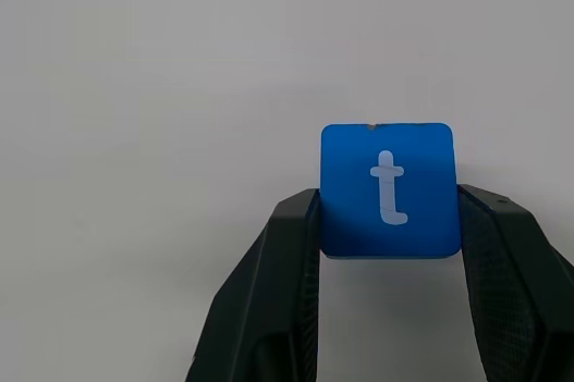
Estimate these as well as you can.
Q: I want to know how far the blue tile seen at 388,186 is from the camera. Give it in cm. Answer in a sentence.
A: From the lens, the blue tile seen at 388,186 is about 9.4 cm away.
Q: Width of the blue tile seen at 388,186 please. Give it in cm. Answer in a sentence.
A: The span of the blue tile seen at 388,186 from edge to edge is 3.0 cm.
